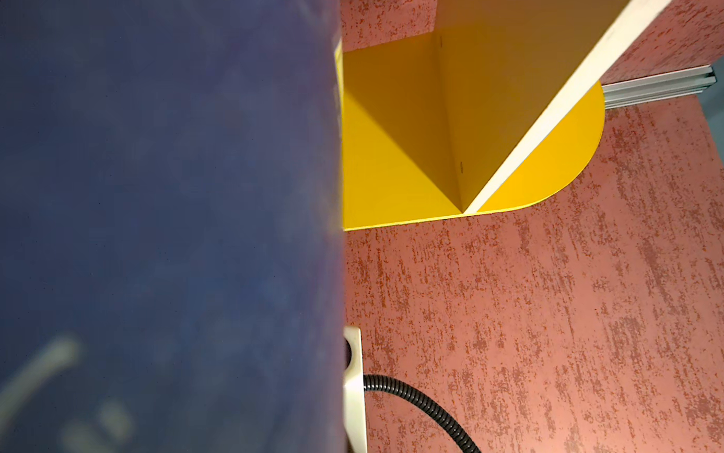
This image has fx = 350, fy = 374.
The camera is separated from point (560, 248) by 75.6 cm.
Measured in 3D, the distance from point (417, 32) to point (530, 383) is 60.4 cm.
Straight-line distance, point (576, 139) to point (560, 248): 42.1 cm.
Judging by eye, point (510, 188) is 38.3 cm from the camera.
